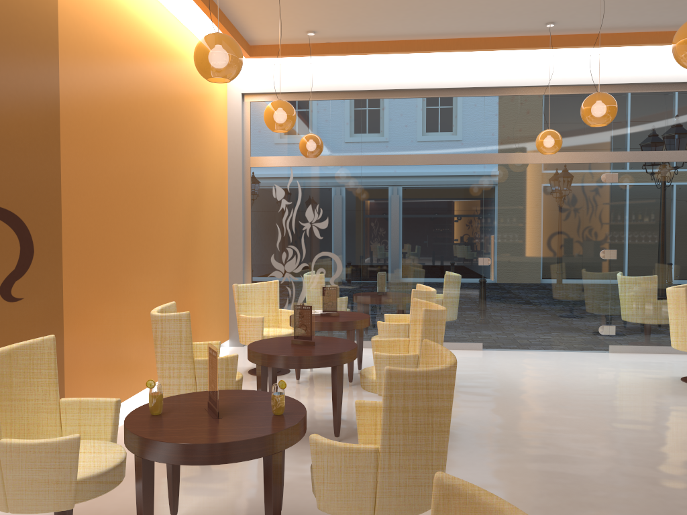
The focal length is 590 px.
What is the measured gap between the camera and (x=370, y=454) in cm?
245

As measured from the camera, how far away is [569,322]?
790 cm

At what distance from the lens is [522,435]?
461 cm

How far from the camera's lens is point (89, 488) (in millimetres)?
2696

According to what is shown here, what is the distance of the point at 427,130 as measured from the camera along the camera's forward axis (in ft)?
26.2

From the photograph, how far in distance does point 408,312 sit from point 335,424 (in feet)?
12.5

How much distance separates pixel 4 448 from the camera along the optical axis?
253 centimetres

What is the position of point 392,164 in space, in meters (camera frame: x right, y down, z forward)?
(0.66, -1.26, 8.05)

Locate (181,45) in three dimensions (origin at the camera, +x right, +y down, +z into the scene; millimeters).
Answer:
(-1770, -2320, 6500)

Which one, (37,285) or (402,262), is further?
(402,262)

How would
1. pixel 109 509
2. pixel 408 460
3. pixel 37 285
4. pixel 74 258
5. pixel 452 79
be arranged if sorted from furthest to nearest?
pixel 452 79 > pixel 74 258 > pixel 37 285 > pixel 109 509 > pixel 408 460

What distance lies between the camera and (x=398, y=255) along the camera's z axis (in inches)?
319

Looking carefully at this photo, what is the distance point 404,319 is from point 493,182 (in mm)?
2532

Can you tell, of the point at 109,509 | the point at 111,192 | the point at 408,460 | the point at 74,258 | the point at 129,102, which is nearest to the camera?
the point at 408,460

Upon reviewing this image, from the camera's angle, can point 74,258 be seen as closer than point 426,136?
Yes

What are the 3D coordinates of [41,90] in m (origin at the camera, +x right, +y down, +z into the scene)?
(-2.03, -1.13, 4.01)

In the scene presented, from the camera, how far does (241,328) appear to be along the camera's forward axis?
6546mm

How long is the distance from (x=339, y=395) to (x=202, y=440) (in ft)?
6.55

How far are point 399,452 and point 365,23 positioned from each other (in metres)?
5.63

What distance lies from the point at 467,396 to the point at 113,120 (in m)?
4.06

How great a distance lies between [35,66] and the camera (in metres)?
3.94

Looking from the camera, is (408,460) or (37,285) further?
(37,285)

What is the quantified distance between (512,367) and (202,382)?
13.4 ft
